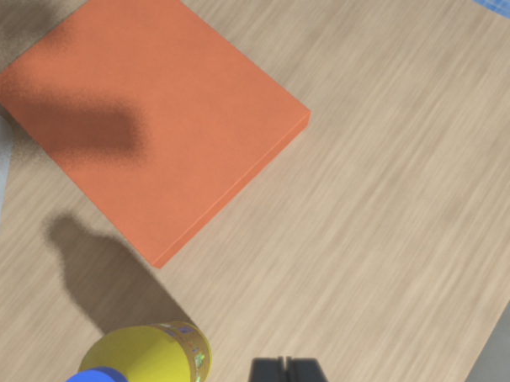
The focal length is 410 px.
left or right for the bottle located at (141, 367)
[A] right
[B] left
B
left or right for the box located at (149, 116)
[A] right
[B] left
B
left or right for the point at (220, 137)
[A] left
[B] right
A
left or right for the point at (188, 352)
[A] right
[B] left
B
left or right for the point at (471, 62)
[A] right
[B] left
A
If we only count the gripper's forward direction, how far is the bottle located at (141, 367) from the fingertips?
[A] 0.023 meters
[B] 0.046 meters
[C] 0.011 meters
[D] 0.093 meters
D
